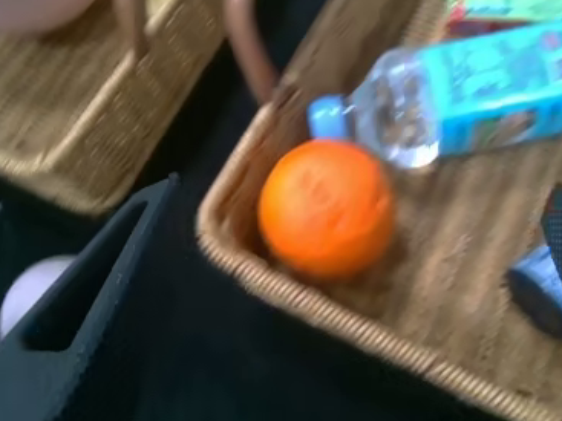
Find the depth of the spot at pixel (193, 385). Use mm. 292 millimetres
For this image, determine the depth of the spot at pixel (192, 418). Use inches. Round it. 11 inches
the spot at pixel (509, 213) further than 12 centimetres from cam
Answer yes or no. Yes
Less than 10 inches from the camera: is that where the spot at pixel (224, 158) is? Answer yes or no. No
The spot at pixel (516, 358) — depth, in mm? 253 millimetres
